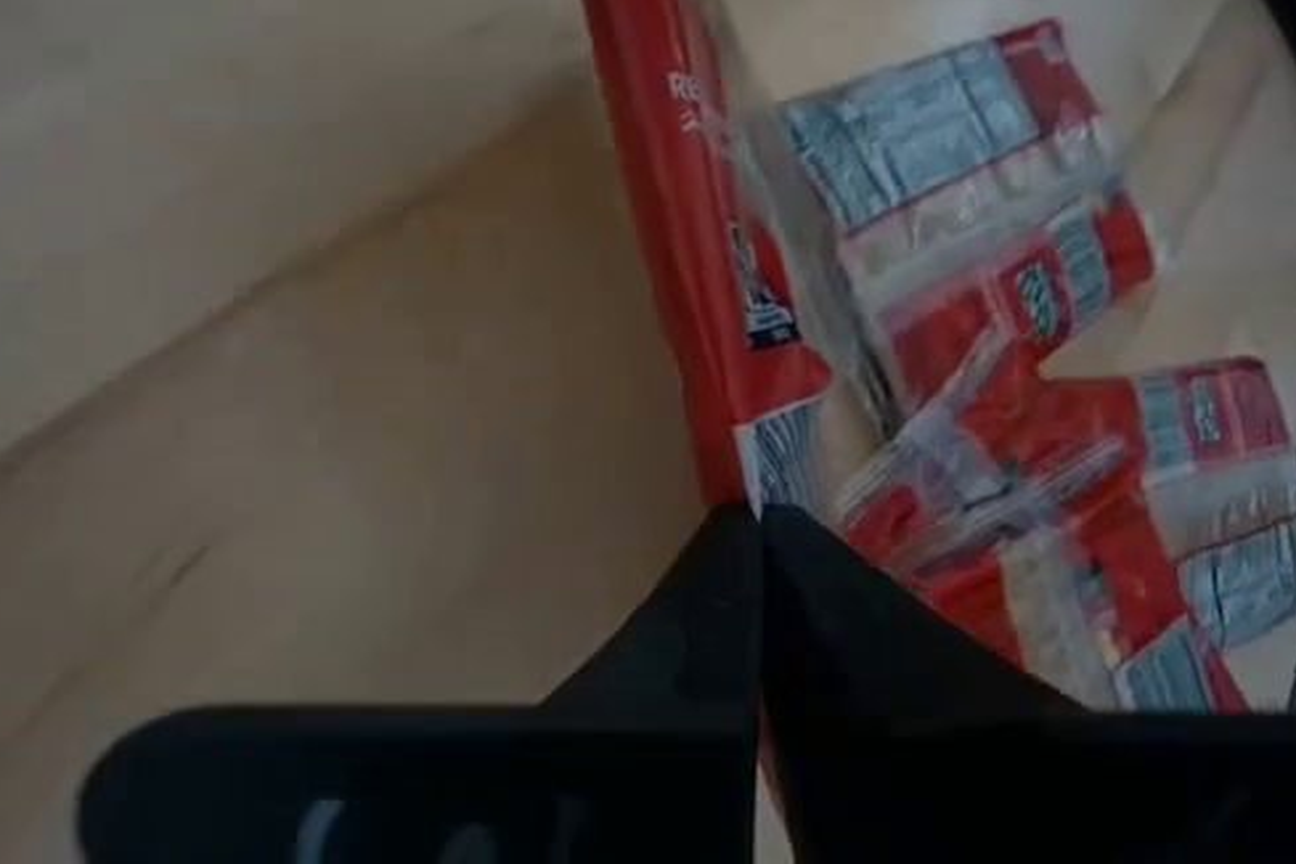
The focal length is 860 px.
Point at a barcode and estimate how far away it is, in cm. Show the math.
Pixel: (1159, 385)
Edge pixels: (1154, 373), (1173, 467)
Size in pixels = √((1173 − 1154)² + (467 − 373)²) = 96 px
Real size ≈ 3.3 cm
Distance from the camera = focal length × real size ÷ size in pixels = 860 × 3.3 ÷ 96 = 29.6 cm
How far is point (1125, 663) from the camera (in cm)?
22.7
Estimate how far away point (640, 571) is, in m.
0.187
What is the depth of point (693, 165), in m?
0.102
